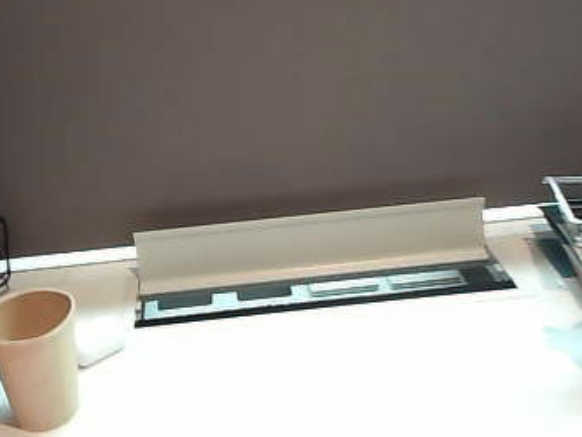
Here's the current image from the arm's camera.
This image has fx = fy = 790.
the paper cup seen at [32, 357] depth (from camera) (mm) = 587
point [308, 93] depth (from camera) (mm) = 795
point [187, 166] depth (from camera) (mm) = 816
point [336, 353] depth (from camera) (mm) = 698
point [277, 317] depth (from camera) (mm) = 754
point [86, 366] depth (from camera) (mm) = 698
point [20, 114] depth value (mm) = 767
